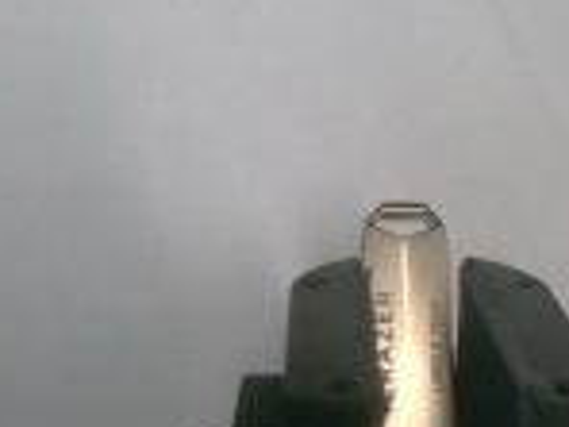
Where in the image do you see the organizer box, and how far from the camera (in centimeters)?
Not in view
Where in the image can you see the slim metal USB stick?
(x=409, y=336)
